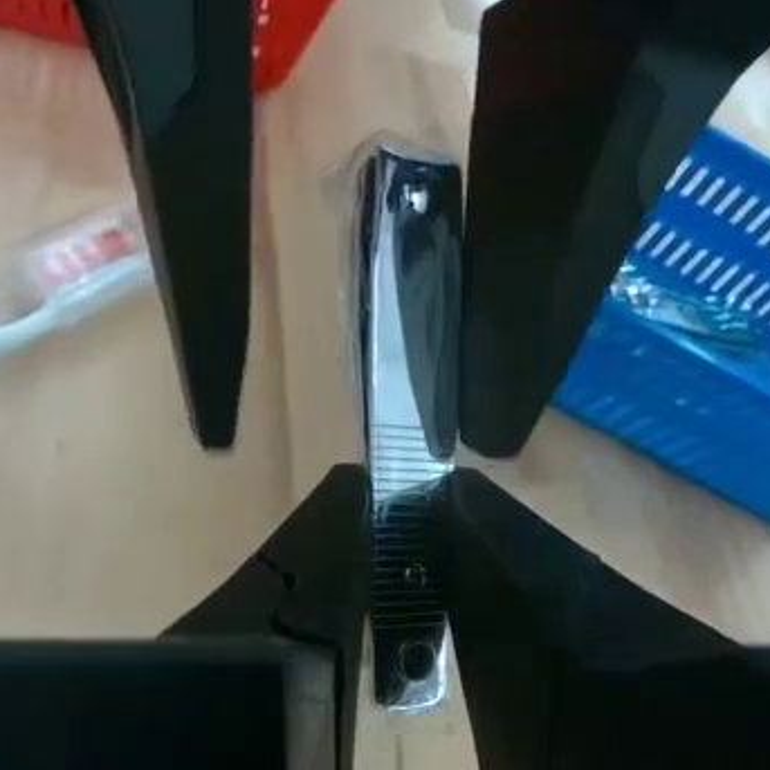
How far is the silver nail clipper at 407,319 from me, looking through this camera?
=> roughly 10.2 centimetres
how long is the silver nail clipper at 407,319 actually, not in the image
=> roughly 7.6 centimetres
